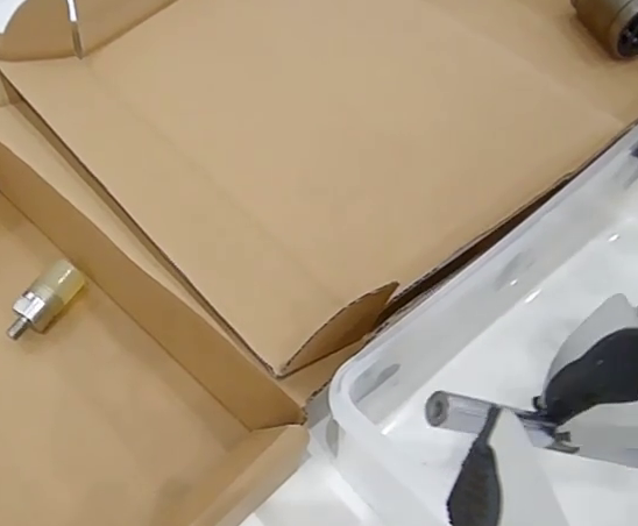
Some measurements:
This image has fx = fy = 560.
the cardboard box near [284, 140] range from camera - 14.9 in
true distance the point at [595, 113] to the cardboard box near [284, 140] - 7.3 in
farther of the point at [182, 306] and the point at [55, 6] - The point at [55, 6]
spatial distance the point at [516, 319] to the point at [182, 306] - 8.2 in
